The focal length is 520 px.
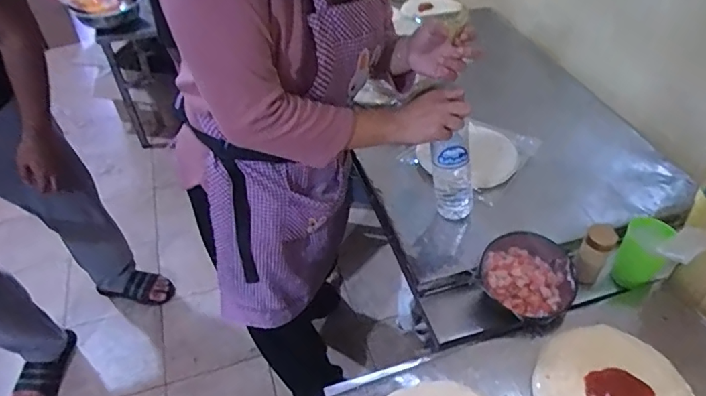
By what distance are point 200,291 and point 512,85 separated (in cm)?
128.3

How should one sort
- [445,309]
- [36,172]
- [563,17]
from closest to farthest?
[445,309] → [36,172] → [563,17]

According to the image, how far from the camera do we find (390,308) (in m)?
1.695

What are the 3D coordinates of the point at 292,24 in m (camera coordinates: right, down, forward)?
(-0.081, -0.233, 0.695)

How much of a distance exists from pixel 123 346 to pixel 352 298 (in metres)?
0.758

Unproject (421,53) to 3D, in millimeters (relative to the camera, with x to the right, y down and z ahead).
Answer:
(108, -228, 813)

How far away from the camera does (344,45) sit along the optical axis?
0.752m

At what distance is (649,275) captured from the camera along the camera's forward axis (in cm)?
81.1

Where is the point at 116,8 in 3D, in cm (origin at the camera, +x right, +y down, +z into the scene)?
(-103.8, -83.6, 231.0)

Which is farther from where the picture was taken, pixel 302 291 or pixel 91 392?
pixel 91 392

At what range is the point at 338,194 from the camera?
94.7cm

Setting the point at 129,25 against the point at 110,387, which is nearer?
the point at 110,387

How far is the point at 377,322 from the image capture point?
68.27 inches

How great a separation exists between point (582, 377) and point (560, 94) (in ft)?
2.450

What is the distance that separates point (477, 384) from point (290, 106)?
0.468m

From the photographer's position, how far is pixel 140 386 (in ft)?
5.220

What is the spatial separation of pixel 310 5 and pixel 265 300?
60.1 cm

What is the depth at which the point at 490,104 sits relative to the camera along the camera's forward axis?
1171mm

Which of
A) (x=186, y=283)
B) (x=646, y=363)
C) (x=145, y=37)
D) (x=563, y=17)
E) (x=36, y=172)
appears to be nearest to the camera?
(x=646, y=363)

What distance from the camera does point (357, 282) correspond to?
1.868 meters

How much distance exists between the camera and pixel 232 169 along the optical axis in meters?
0.874

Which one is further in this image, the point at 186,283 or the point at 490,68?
the point at 186,283

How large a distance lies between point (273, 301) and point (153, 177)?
1343mm
